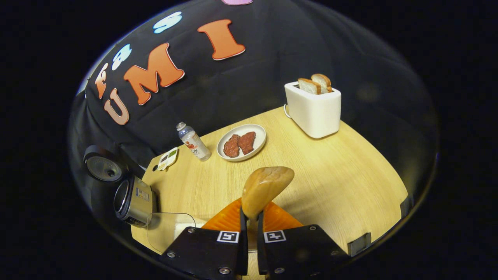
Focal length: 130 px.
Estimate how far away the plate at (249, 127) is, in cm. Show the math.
Actual size: about 20.8 cm
Opposite edges: (217, 152), (266, 133)
Apparent size = sqrt((266 - 217)^2 + (152 - 133)^2) = 53 px
Depth = focal length * actual size / apparent size = 130 * 20.8 / 53 = 51.0 cm
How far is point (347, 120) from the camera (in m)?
0.59
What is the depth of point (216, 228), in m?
0.07
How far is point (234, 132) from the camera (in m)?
0.56
